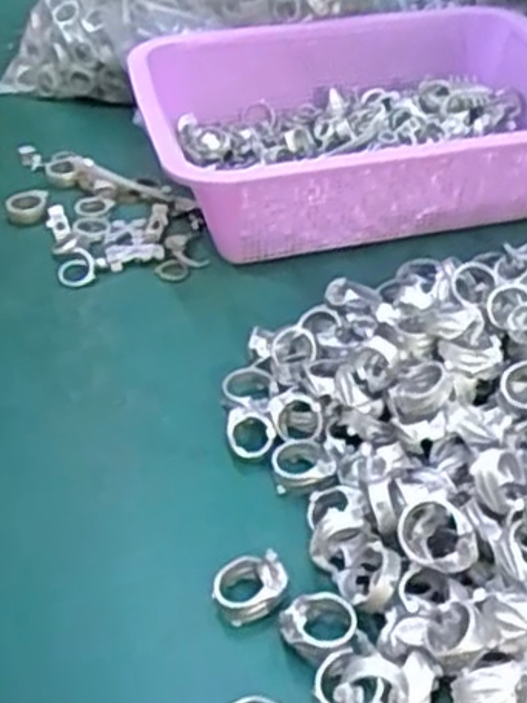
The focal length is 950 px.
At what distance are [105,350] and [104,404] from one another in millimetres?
42

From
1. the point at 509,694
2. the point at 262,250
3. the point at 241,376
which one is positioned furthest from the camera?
the point at 262,250

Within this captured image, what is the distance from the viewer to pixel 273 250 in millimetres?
581

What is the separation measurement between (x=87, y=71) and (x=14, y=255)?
0.734 feet

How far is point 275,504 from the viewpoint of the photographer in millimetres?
437

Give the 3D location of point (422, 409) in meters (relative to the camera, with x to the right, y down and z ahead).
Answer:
(0.072, 0.026, 0.426)

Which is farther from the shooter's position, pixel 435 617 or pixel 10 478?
pixel 10 478

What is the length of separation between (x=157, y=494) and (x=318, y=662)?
0.391ft

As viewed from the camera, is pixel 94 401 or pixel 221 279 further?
pixel 221 279

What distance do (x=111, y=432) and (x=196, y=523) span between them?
74mm

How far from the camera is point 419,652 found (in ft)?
1.148

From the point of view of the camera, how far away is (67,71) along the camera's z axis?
2.502 feet

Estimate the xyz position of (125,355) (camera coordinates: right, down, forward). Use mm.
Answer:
(-75, 2, 525)

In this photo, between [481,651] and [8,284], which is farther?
[8,284]

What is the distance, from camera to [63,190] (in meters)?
0.662

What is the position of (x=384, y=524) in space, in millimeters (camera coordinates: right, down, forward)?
(50, 71, 391)

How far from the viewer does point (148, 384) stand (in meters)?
0.505

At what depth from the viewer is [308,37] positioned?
69.7cm

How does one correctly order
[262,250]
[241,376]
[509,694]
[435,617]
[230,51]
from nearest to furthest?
[509,694] → [435,617] → [241,376] → [262,250] → [230,51]

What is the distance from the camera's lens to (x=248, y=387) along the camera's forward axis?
487 mm

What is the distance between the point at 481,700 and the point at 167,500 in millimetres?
178

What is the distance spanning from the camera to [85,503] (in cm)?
44.3

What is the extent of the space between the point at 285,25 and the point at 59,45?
193mm
